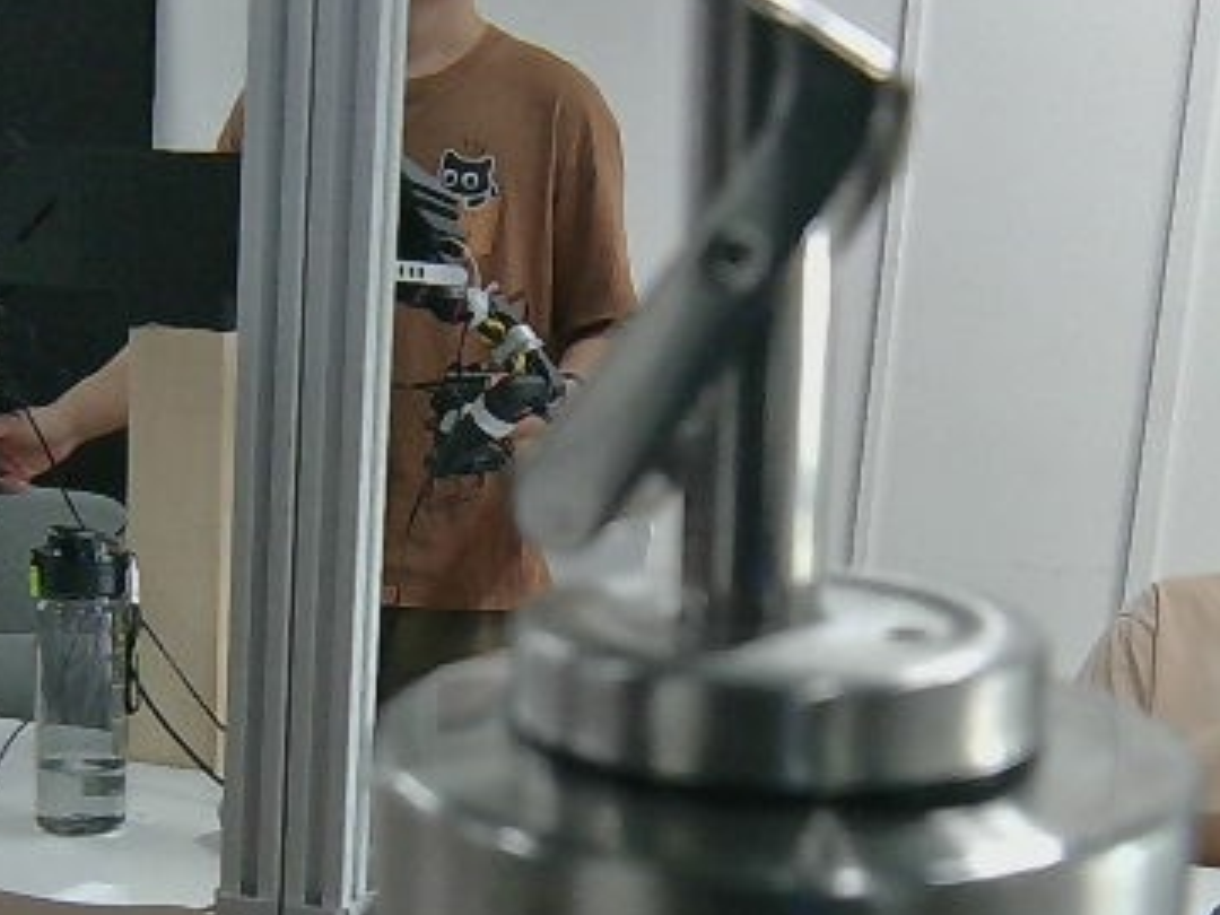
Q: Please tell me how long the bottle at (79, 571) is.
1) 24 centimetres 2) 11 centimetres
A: 1
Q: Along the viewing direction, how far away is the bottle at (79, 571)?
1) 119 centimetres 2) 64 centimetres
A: 1
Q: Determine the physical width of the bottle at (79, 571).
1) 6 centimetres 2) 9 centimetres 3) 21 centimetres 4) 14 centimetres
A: 1
